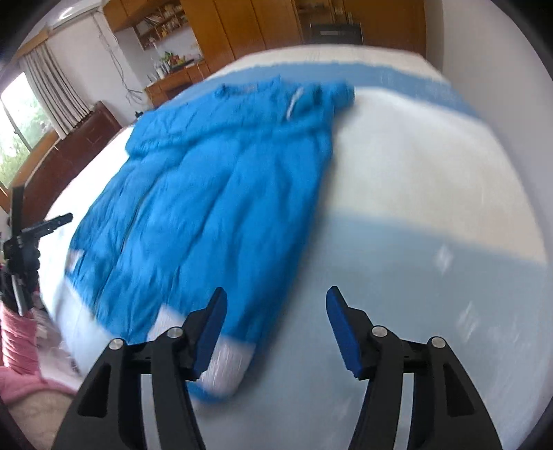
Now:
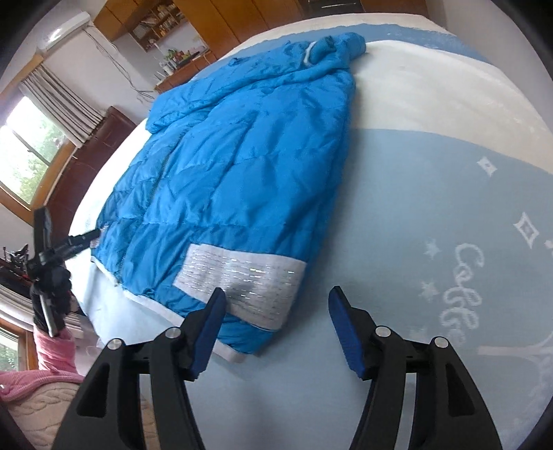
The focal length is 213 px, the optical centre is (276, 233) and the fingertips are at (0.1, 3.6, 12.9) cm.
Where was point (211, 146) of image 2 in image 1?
[182, 206]
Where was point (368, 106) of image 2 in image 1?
[340, 182]
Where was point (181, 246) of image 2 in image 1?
[152, 306]
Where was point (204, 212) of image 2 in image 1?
[173, 280]
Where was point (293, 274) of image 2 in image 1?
[245, 353]
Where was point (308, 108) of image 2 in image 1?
[279, 183]
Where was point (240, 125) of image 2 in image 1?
[211, 189]
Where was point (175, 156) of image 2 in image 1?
[149, 202]
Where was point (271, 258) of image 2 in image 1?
[229, 338]
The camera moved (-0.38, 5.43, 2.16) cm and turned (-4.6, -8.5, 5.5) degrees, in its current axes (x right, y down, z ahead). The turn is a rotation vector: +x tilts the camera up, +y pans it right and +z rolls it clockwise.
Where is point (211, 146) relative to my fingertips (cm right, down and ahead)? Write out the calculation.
In image 1: (182, 206)
Lens distortion: too large to triangulate
Depth by eye ≈ 20.8 cm
Right of the camera ≈ -7.1 cm
Down from the camera ≈ -9.3 cm
From the fingertips = (right, down, depth) − fingertips = (-7.1, -9.3, 20.8) − (0.1, 3.6, 12.9) = (-7.2, -12.9, 7.9) cm
Would the fingertips close on that exact spot? no
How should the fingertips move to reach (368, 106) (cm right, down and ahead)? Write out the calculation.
In image 1: (340, 182)
Lens distortion: too large to triangulate
Depth by eye ≈ 18.0 cm
Right of the camera ≈ 9.8 cm
Down from the camera ≈ -13.4 cm
From the fingertips = (right, down, depth) − fingertips = (9.8, -13.4, 18.0) − (0.1, 3.6, 12.9) = (9.7, -17.0, 5.1) cm
Would the fingertips close on that exact spot? no
